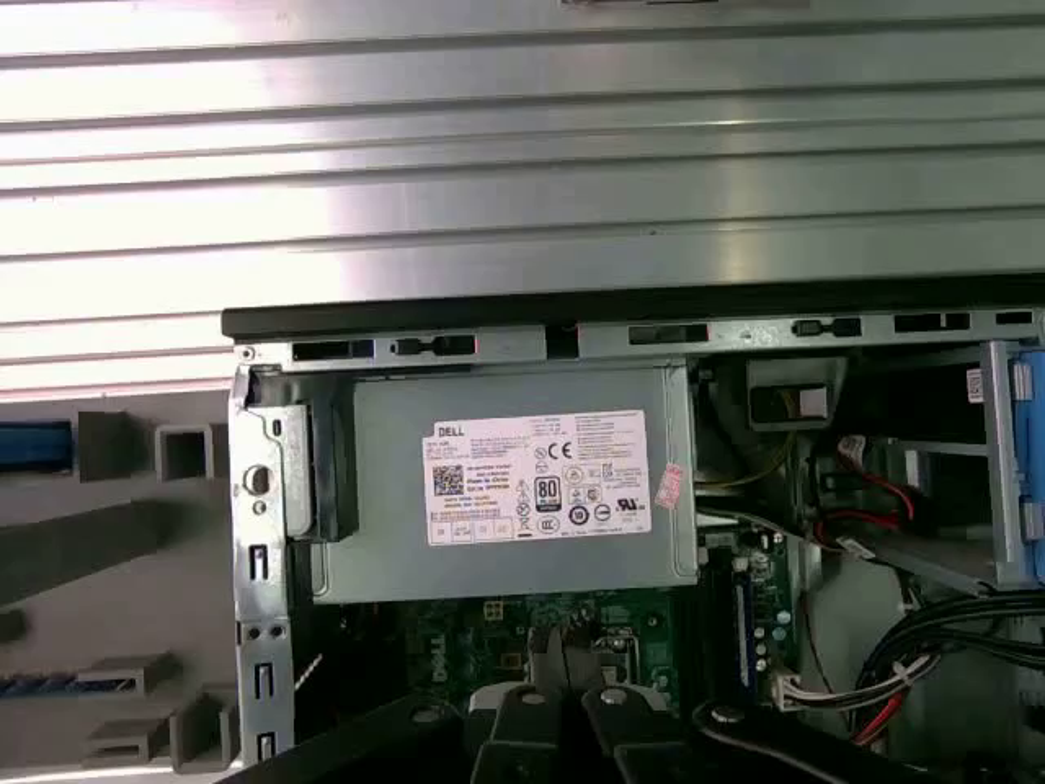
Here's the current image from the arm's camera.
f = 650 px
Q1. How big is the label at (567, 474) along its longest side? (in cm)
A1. ~8cm

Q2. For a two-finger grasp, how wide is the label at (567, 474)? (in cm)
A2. ~4cm

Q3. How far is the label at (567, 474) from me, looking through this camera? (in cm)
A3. ~22cm

